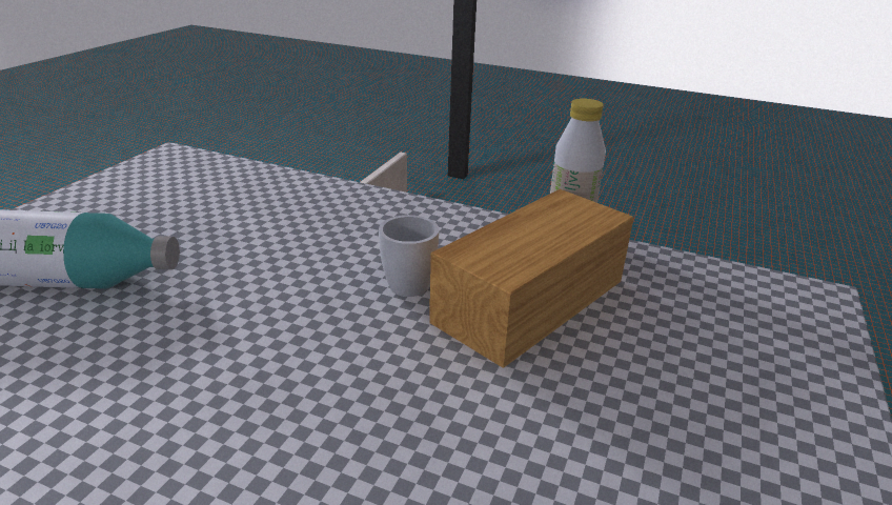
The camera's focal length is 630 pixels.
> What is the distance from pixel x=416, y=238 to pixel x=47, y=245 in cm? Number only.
31.4
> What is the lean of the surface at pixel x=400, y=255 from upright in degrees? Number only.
2
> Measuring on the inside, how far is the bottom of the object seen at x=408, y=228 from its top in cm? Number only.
5.8
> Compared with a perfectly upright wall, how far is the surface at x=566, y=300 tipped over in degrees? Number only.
0
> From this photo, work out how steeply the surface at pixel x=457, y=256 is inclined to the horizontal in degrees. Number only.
0
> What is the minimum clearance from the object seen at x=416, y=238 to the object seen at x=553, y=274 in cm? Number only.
2.8
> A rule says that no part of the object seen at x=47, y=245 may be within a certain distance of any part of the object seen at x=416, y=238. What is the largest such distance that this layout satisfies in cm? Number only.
18.5
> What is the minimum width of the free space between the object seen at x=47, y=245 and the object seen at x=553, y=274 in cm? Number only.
23.5
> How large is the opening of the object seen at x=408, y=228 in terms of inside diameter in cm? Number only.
4.7
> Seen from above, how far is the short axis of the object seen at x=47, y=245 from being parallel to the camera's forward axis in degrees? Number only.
1
